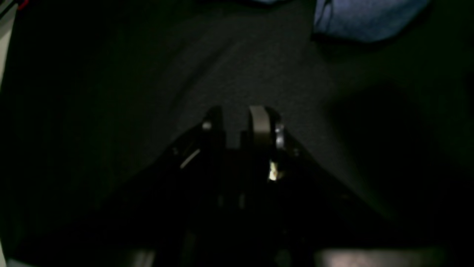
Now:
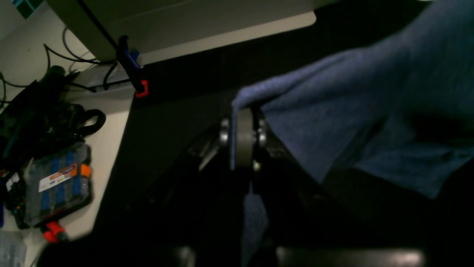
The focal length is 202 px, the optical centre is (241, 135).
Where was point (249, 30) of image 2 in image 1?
out of view
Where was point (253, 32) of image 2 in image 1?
out of view
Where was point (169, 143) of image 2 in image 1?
[46, 32]
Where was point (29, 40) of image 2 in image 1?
out of view
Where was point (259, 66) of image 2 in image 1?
out of view
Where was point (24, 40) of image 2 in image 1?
out of view
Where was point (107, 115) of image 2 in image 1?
out of view
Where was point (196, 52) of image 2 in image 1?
out of view
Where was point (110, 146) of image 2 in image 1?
out of view
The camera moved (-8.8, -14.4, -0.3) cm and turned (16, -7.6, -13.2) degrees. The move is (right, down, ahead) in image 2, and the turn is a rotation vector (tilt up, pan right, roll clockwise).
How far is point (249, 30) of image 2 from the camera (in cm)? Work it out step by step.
In image 1: out of view, so can't triangulate
Depth ≈ 54.1 cm
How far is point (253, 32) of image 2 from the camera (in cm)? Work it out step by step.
In image 1: out of view, so can't triangulate
Depth ≈ 53.1 cm
